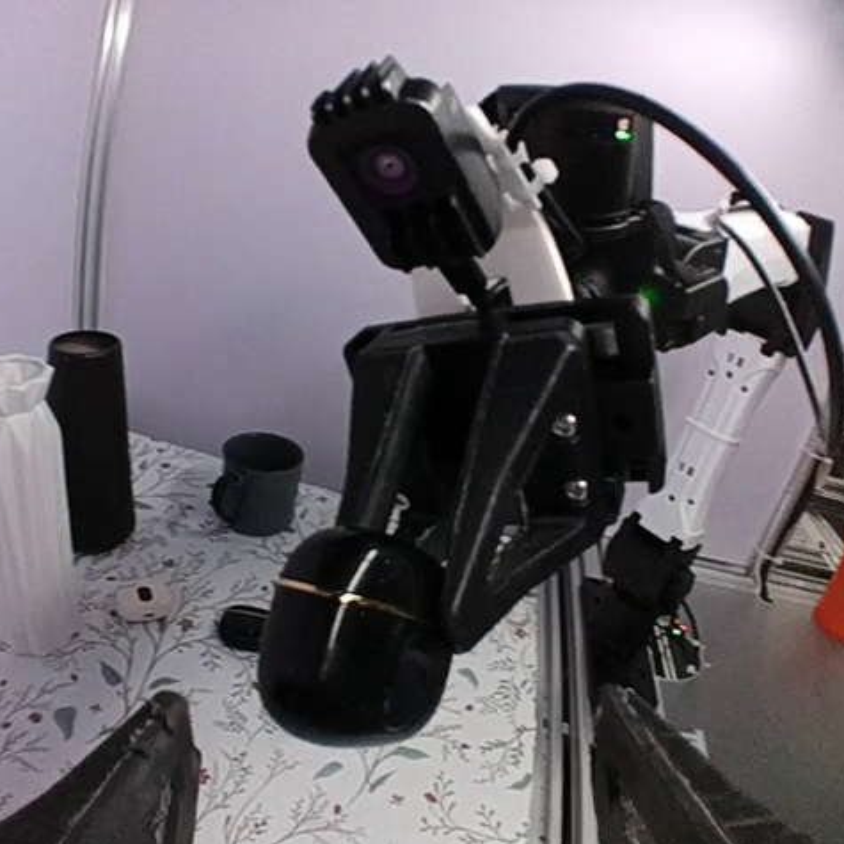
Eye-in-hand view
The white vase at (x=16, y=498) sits 0.377 m from the gripper's fingertips.
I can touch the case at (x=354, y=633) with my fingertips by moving 0.007 m left, 0.010 m up and 0.013 m forward.
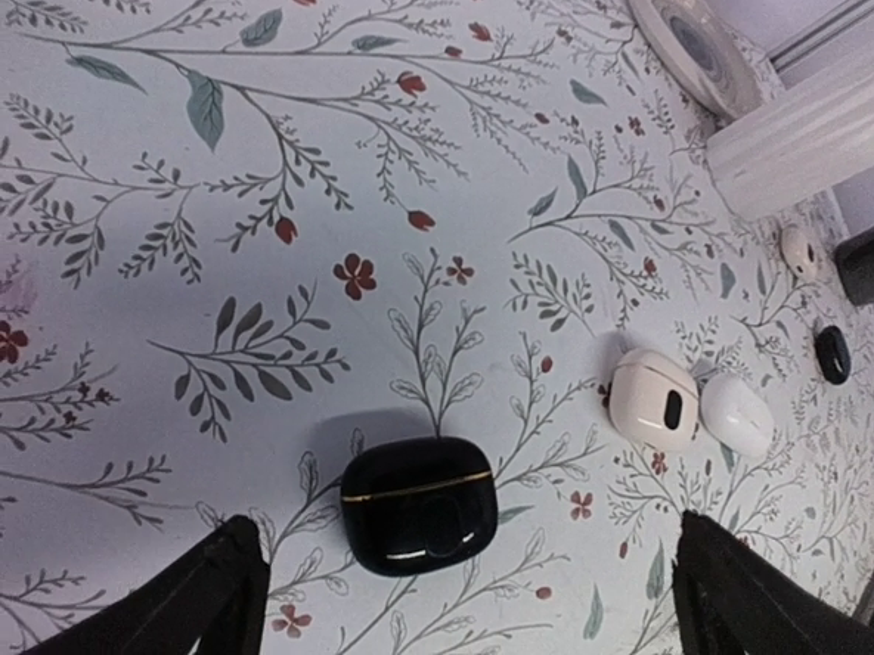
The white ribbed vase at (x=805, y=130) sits 0.348 m from the gripper's fingertips.
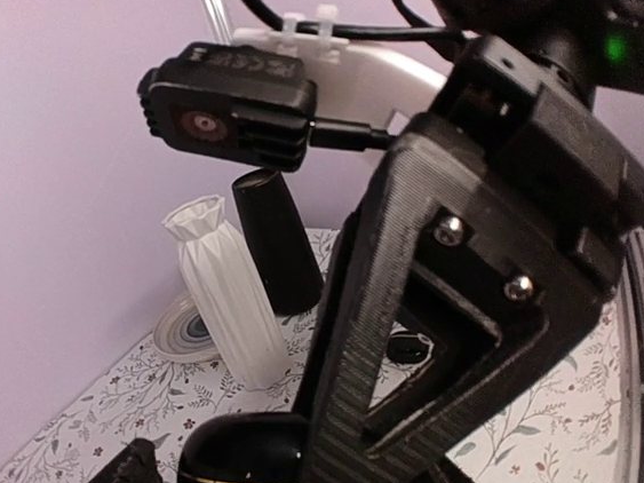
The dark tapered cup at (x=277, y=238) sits 0.448 m from the gripper's fingertips.
